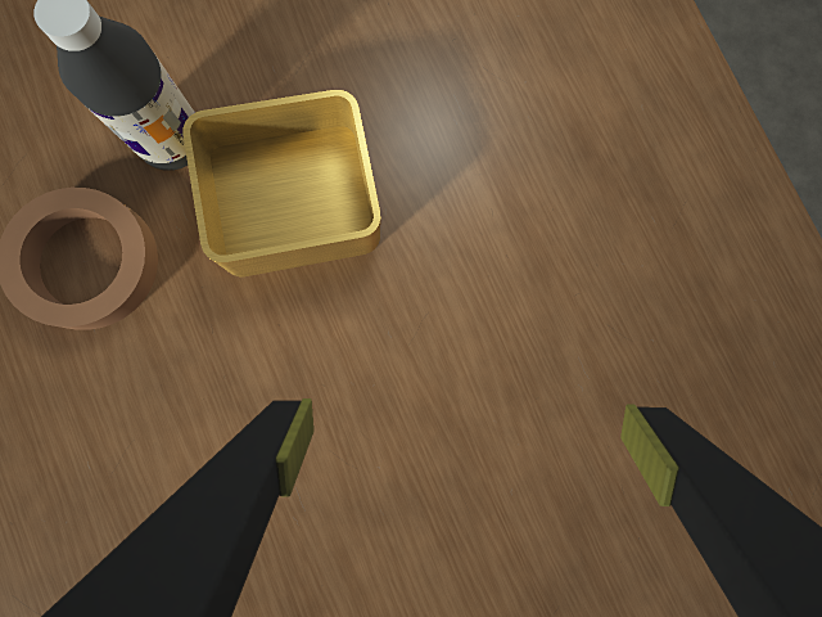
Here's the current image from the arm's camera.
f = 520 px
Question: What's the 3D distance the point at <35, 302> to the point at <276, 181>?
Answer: 20.5 centimetres

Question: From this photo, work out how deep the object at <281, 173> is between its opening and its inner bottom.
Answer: 4.9 centimetres

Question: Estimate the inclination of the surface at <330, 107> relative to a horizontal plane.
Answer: 90 deg

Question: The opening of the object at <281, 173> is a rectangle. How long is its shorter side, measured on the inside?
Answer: 10.9 centimetres

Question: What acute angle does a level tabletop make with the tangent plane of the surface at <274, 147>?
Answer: 0 deg

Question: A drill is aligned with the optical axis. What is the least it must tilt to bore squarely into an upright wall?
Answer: 81 deg

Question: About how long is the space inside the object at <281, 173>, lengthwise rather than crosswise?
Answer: 12.3 centimetres

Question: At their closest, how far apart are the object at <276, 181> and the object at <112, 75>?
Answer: 0.6 centimetres

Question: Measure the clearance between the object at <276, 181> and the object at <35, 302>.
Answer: 5.1 centimetres

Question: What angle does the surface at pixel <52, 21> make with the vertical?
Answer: 90 deg

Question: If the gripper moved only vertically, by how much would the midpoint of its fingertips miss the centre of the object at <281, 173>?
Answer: 18.5 centimetres

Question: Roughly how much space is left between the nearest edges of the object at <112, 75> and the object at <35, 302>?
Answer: 4.0 centimetres

